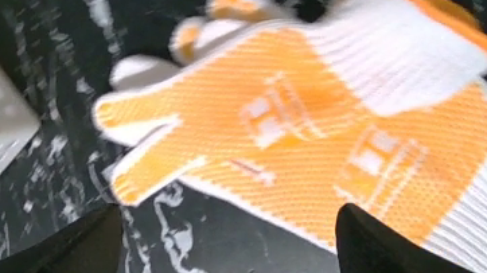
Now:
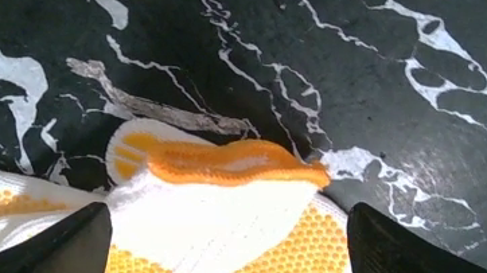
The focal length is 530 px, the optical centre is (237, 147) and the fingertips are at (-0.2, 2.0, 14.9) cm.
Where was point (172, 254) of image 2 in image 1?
[360, 75]
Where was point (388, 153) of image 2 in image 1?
out of view
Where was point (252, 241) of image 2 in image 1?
[424, 87]
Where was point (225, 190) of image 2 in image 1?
[425, 20]
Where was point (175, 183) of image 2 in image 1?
out of view
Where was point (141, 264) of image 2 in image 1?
[330, 79]
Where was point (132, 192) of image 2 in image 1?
[352, 4]
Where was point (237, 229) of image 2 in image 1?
[418, 69]
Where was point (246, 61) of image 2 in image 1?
out of view
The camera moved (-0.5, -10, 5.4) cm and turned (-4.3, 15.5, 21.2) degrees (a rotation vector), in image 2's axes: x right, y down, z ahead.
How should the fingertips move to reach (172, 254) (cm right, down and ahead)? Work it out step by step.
In image 1: (360, 75)
Lens distortion: small
With the camera's turn undone = (360, 75) rotated by (4.3, -15.5, -21.2) degrees = (177, 23)
Disparity in y = 23 − 254 = -231 px
Pixels from centre = 23 − 147 = -124 px
Depth = (focal length × move down − pixels from centre × move ahead) ÷ disparity = (530 × (-10) − (-124) × 5.4) ÷ (-231) = (-5300 − (-669.6)) ÷ (-231) = -4630.4 ÷ (-231) = 20.0 cm
Right of the camera = (x − centre x) × depth ÷ focal length = (172 − 237) × 20.0 ÷ 530 = -2.5 cm
Down from the camera = (y − centre y) × depth ÷ focal length = (254 − 147) × 20.0 ÷ 530 = 4.0 cm
Offset = (right, down, depth) − fingertips = (-2.5, 4.0, 20.0) − (-0.2, 2.0, 14.9) = (-2.3, 2.0, 5.1) cm
Between the fingers? no
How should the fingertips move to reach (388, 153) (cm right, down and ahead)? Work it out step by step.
In image 1: out of view, so can't triangulate
Estimated depth ≈ 22.0 cm
Right of the camera = (x − centre x) × depth ÷ focal length = (388 − 237) × 22.0 ÷ 530 = 6.3 cm
Down from the camera = (y − centre y) × depth ÷ focal length = (153 − 147) × 22.0 ÷ 530 = 0.2 cm
Offset = (right, down, depth) − fingertips = (6.3, 0.2, 22.0) − (-0.2, 2.0, 14.9) = (6.5, -1.8, 7.1) cm
Between the fingers? no
